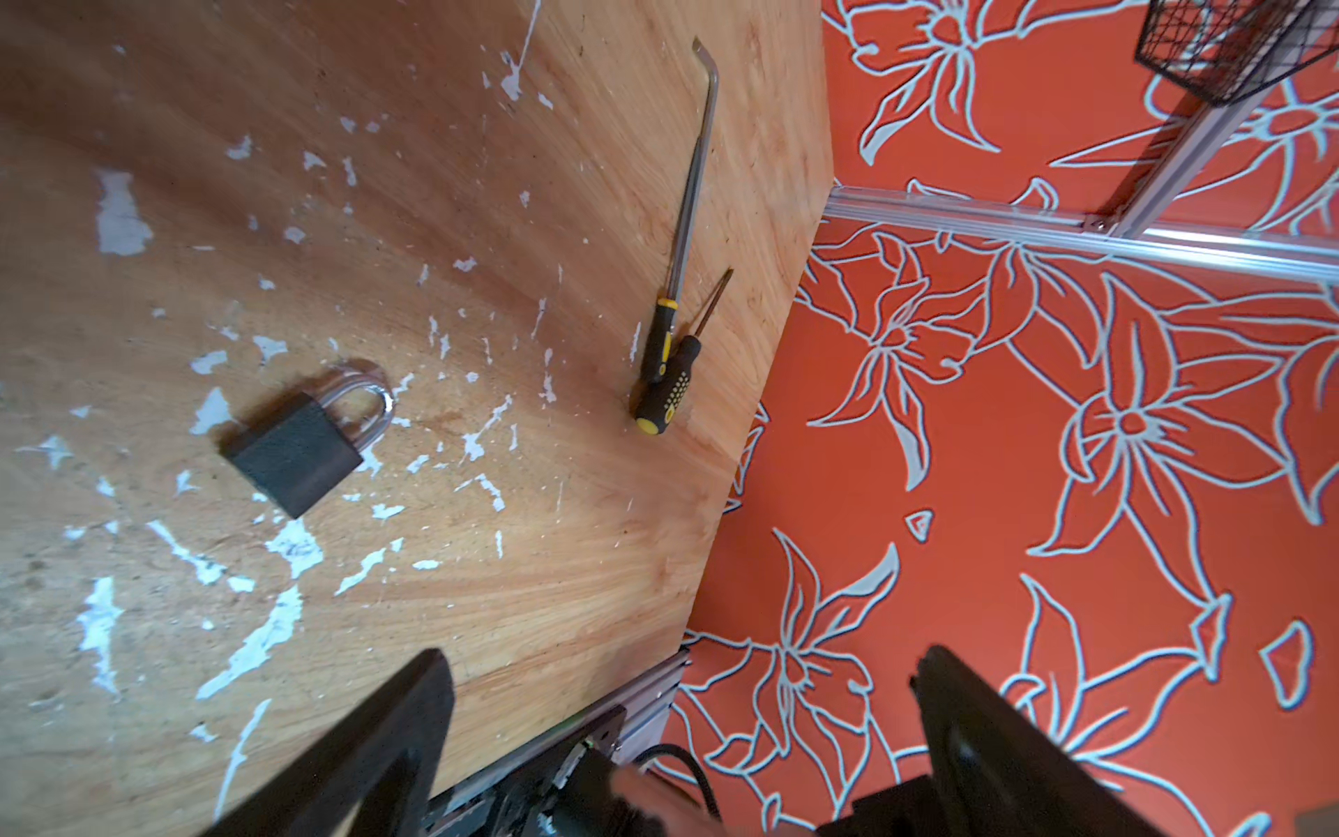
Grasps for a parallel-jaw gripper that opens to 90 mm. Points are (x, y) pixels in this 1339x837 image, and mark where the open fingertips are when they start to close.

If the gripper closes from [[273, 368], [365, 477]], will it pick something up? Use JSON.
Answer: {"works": true}

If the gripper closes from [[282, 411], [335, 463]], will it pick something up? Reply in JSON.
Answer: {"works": false, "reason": "too_narrow"}

